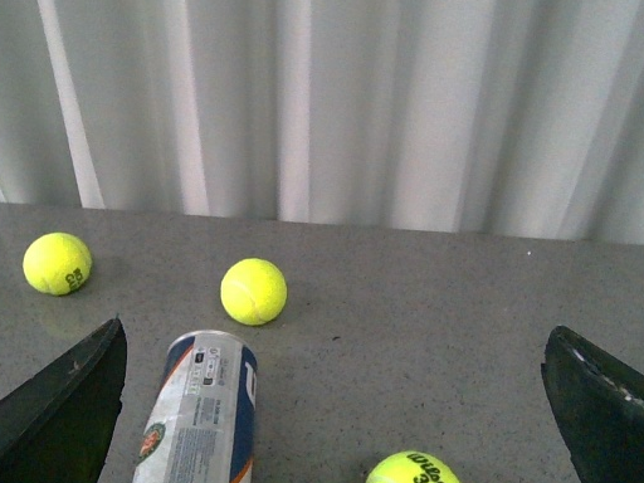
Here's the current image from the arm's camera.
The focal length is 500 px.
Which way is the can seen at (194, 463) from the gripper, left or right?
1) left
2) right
1
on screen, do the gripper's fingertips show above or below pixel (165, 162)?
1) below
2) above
1
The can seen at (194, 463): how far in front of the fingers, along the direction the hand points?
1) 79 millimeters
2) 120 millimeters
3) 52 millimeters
2
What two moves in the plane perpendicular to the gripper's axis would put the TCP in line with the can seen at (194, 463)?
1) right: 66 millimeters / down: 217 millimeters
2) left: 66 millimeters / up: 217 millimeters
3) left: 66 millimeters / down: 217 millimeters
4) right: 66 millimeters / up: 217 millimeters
3
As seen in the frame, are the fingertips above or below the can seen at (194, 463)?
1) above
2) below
1
